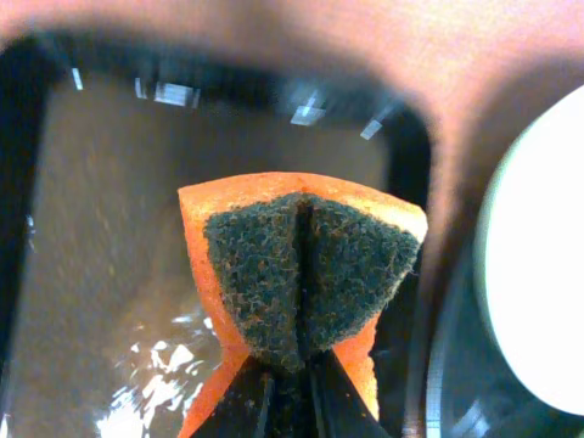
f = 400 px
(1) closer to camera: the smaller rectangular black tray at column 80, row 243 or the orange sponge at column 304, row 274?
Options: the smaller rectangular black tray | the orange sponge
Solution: the orange sponge
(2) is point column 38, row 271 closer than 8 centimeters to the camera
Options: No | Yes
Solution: No
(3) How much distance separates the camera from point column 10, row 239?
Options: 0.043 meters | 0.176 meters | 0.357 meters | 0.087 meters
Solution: 0.176 meters
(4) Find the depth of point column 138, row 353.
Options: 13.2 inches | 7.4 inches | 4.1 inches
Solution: 7.4 inches
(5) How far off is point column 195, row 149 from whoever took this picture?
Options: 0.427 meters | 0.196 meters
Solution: 0.196 meters
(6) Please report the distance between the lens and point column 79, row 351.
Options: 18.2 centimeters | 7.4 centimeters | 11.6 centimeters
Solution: 18.2 centimeters
